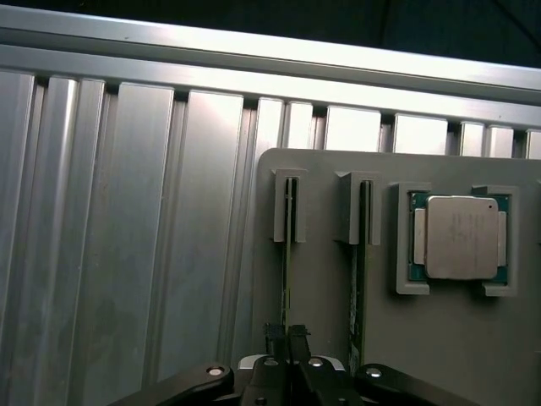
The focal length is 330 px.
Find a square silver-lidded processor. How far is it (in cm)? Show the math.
Pixel: (461, 222)
Opposite edges: (461, 279), (462, 196)
Size in the image = sqrt((462 - 461)^2 + (279 - 196)^2) = 83 px
True size ≈ 4.2 cm
Depth = focal length * true size / size in the image = 330 * 4.2 / 83 = 16.7 cm
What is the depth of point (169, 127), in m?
0.190
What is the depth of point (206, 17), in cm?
104.6
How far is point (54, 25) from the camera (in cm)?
18.7
